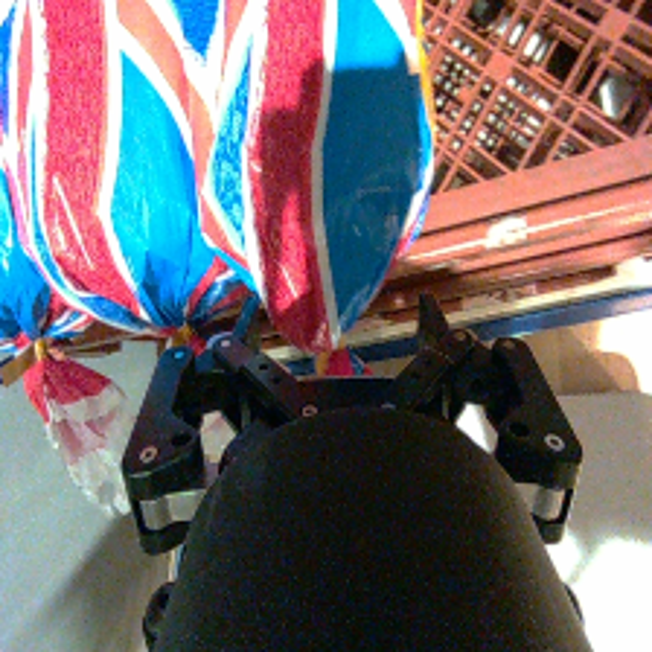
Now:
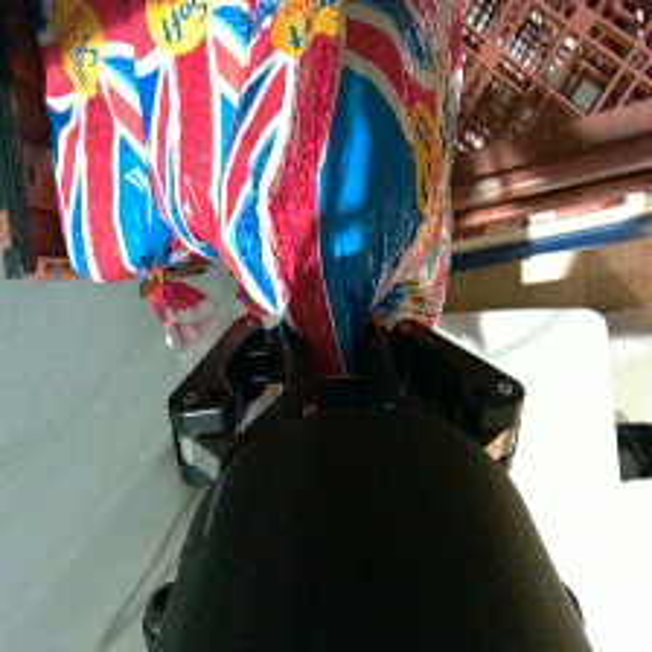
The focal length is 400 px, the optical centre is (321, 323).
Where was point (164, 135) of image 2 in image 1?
[24, 117]
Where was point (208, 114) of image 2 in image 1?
[99, 83]
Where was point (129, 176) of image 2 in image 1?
out of view
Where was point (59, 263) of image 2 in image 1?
out of view
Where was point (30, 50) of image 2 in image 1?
out of view
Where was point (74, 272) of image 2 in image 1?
out of view
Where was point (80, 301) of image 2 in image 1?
out of view
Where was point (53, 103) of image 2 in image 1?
out of view
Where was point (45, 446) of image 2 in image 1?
out of view
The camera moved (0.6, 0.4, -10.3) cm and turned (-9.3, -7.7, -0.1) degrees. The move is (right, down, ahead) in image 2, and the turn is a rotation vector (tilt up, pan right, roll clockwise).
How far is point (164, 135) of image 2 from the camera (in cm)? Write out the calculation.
Match in image 1: (24, 117)
Lens distortion: too large to triangulate
Estimated depth: about 27.1 cm
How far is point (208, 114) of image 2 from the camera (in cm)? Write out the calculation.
Match in image 1: (99, 83)
Lens distortion: too large to triangulate
Estimated depth: about 25.8 cm
